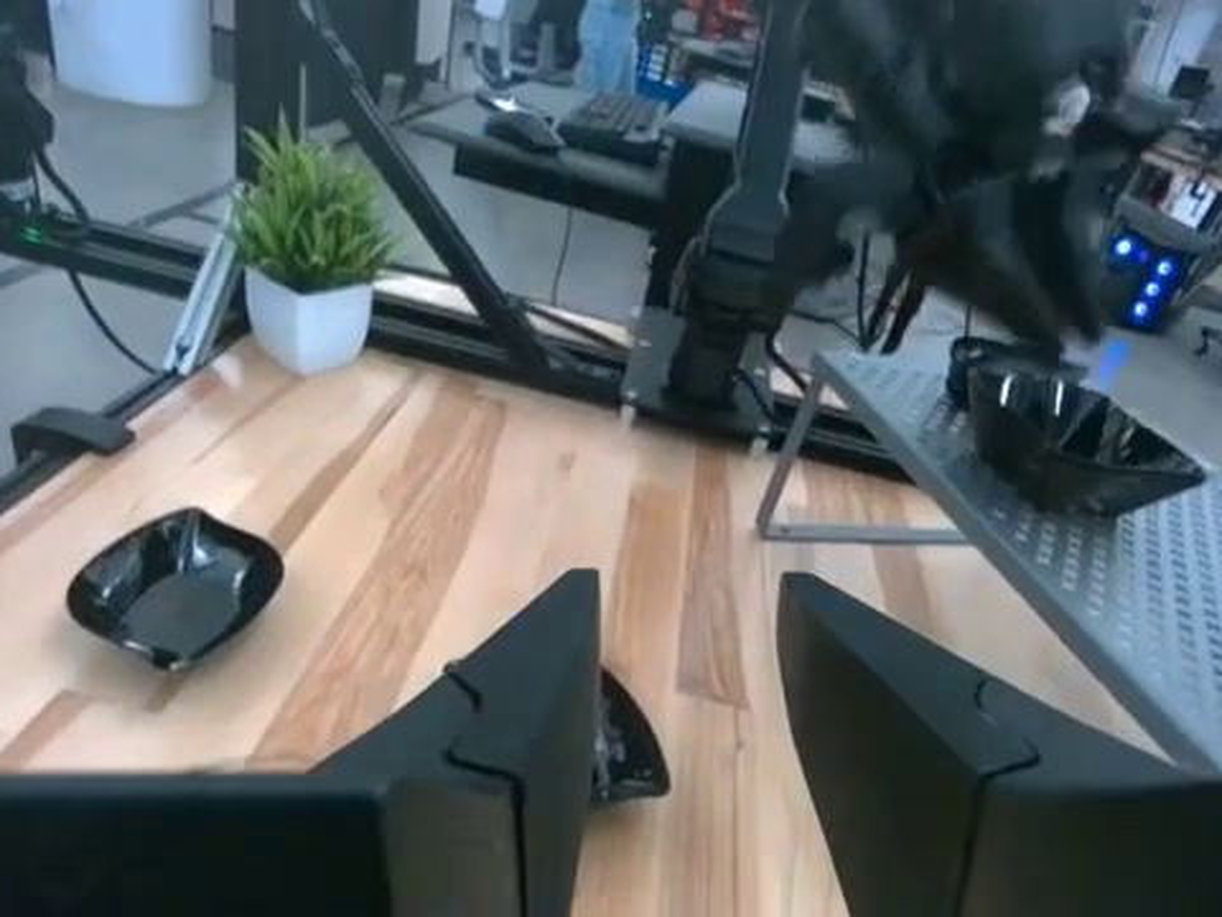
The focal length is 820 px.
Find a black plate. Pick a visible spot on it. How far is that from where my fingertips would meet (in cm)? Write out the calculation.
Where the fingertips would meet: pixel (692, 598), depth ≈ 10.9 cm
Black plate: pixel (179, 584), depth ≈ 39.4 cm
Forward = object depth - fingertip depth = 39.4 - 10.9 = 28.5 cm
Right of the fingertips ≈ -22.1 cm
Down from the fingertips ≈ 4.3 cm
Total distance = √(forward² + right² + down²) = √(28.5² + (-22.1)² + 4.3²) = 36.3 cm
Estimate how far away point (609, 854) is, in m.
0.34
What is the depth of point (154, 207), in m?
2.87
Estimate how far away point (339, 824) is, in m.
0.03
